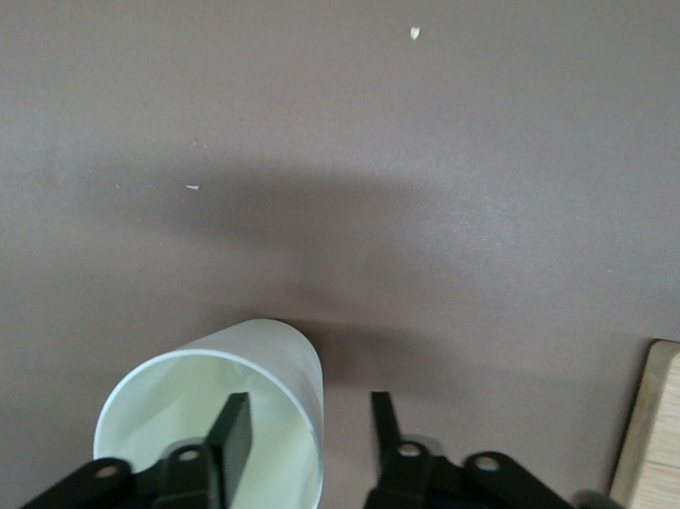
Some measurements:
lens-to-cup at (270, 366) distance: 140mm
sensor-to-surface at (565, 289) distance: 200mm
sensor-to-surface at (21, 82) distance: 212mm
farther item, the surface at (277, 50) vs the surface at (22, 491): the surface at (22, 491)
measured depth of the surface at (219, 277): 213mm
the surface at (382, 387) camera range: 211mm
